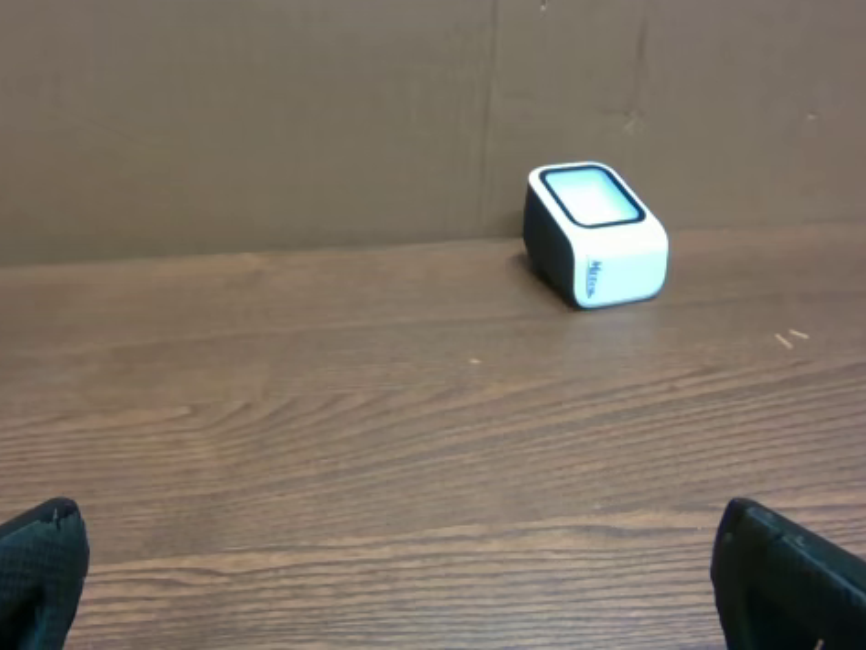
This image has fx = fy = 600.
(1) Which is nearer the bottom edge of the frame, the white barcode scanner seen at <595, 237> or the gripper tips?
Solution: The gripper tips
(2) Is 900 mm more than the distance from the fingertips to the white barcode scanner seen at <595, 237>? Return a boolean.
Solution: True
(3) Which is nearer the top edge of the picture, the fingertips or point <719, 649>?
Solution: The fingertips
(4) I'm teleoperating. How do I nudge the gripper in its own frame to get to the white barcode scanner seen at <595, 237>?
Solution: Right: 168 mm, then down: 78 mm, then forward: 391 mm
